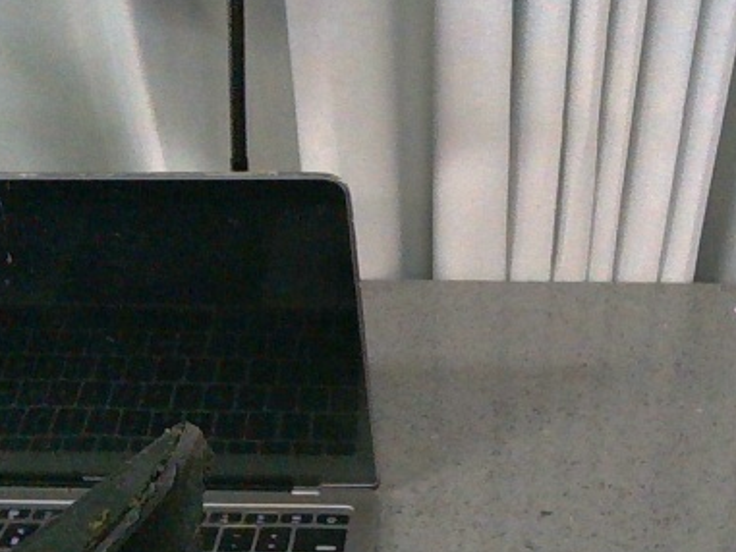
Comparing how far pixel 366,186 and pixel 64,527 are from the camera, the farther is pixel 366,186.
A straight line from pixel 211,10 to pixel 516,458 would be 36.7cm long.
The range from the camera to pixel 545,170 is 55.9cm.
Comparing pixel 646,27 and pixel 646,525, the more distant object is pixel 646,27.
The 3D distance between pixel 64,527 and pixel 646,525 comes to 38.2cm.
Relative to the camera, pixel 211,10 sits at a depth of 54.8cm.
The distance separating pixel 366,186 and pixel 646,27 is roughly 23.1cm.
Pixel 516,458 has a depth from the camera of 44.7cm.
